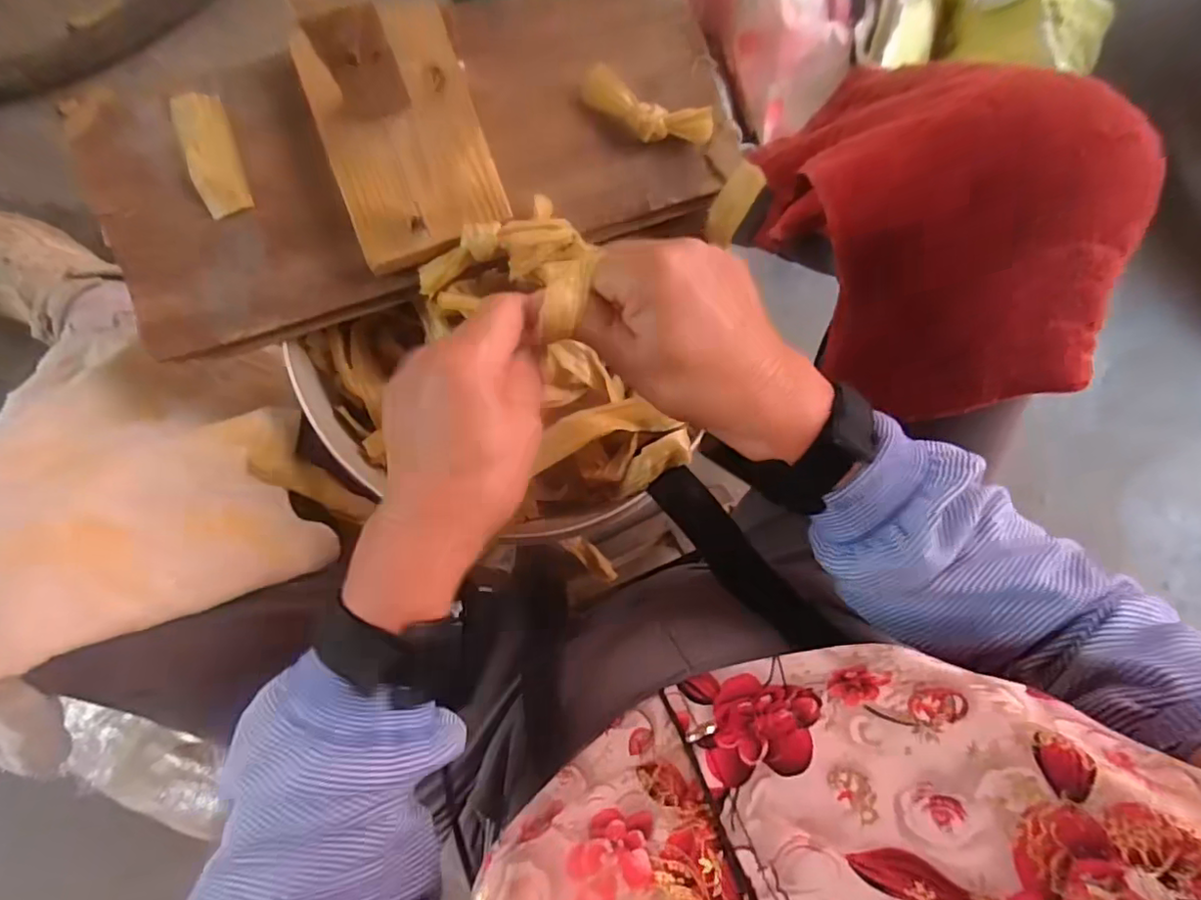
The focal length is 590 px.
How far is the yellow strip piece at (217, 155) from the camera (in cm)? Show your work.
Opposite edges: (190, 91), (229, 216)
Actual size: about 8.2 cm
Apparent size = sqrt((229 - 190)^2 + (216 - 91)^2) = 131 px
Distance from the camera = focal length * actual size / apparent size = 590 * 8.2 / 131 = 36.9 cm
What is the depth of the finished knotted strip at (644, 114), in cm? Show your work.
Opposite edges: (580, 86), (712, 138)
Actual size: about 9.2 cm
Apparent size = sqrt((712 - 580)^2 + (138 - 86)^2) = 142 px
Distance from the camera = focal length * actual size / apparent size = 590 * 9.2 / 142 = 38.2 cm
